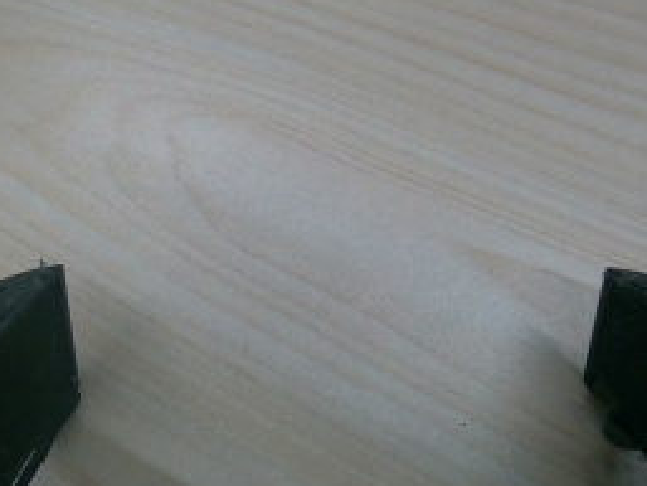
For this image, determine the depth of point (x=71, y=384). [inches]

3 inches

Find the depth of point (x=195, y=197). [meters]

0.11 meters

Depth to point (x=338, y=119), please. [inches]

5 inches

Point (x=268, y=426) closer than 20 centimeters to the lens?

Yep

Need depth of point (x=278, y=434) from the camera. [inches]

4 inches

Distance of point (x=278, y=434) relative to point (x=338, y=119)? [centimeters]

7 centimeters

